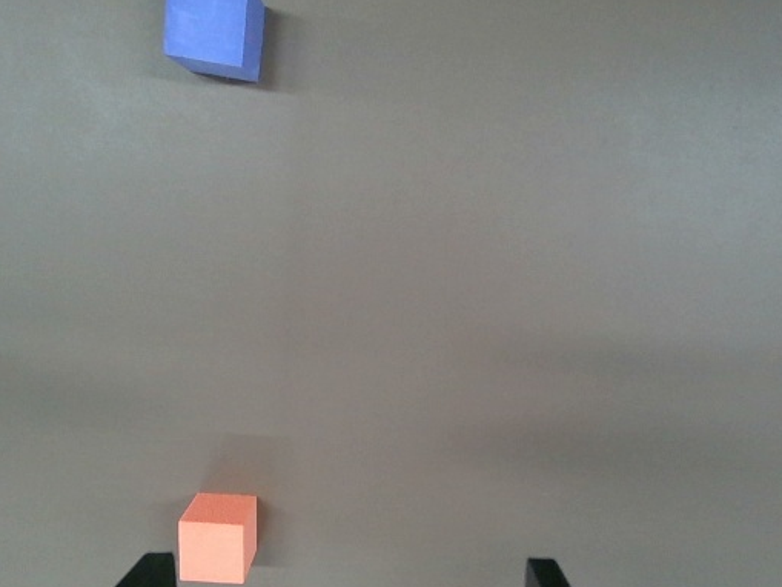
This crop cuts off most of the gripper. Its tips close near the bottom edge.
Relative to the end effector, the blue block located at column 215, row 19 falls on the left.
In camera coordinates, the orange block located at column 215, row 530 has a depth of 21 inches.
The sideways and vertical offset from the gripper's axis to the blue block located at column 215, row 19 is 5 inches to the left and 11 inches up.
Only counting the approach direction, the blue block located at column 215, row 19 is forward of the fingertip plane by 12 inches.
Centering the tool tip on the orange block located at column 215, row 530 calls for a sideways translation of 6 inches to the left.
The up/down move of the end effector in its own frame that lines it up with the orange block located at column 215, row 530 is 6 inches down.
